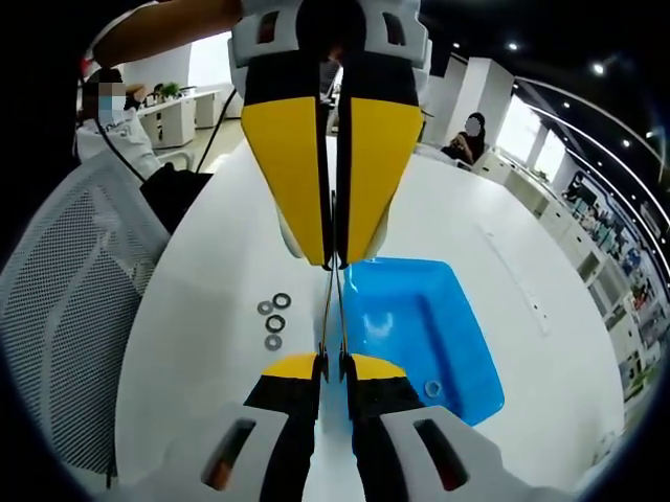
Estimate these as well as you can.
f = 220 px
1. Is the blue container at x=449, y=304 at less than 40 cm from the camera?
yep
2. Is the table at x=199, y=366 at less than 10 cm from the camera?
nope
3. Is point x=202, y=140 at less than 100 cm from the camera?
nope
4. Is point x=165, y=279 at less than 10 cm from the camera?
nope
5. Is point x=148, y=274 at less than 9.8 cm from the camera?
nope
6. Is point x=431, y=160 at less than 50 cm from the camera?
nope
